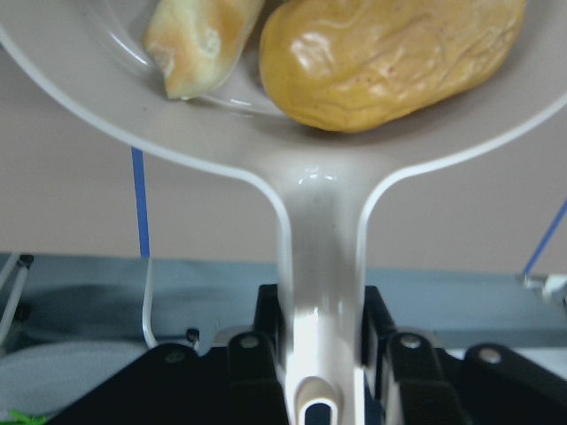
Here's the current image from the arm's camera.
Q1. Estimate depth: the surface at (431, 173).
A: 44cm B: 79cm
A1. A

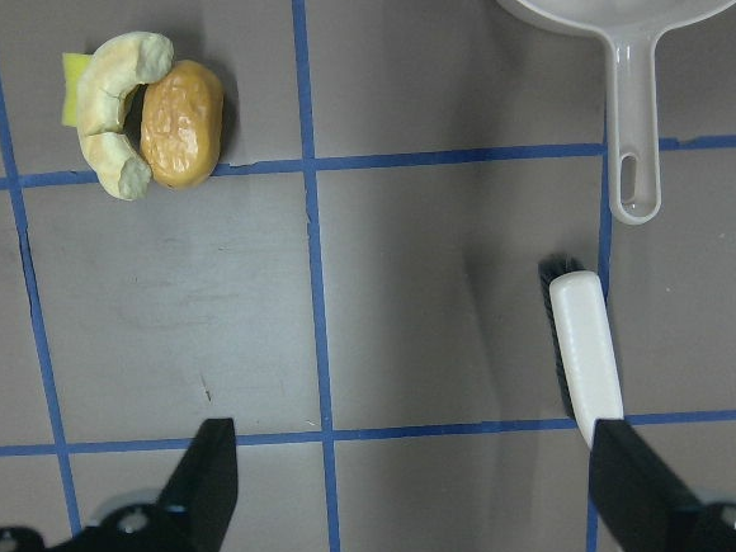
Q2. Estimate depth: the surface at (550, 334).
A: 28cm B: 93cm C: 171cm D: 51cm
A2. D

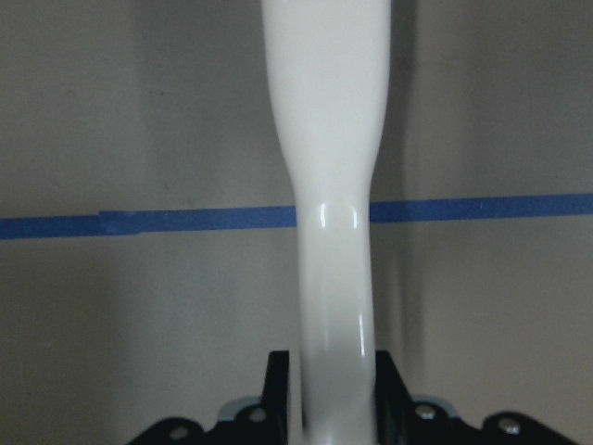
Q3. Estimate depth: the surface at (375, 238).
A: 20cm B: 95cm C: 44cm D: 207cm
A3. A

